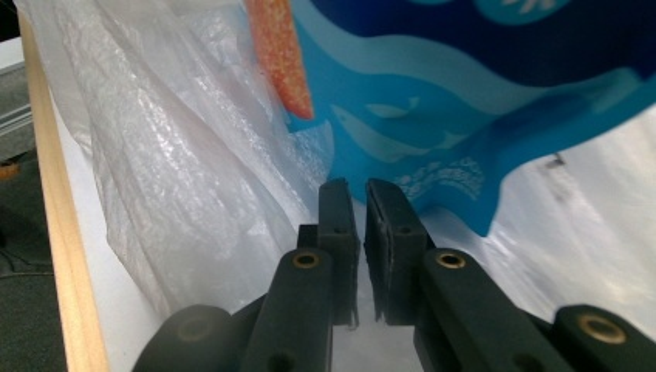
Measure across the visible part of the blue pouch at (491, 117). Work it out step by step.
Real size ≈ 8.6 cm
Endpoints: (291, 117), (630, 117)
Apparent size = 630 - 291 = 339 px
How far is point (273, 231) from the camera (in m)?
0.12
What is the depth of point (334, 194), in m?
0.09
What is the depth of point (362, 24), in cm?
7.2
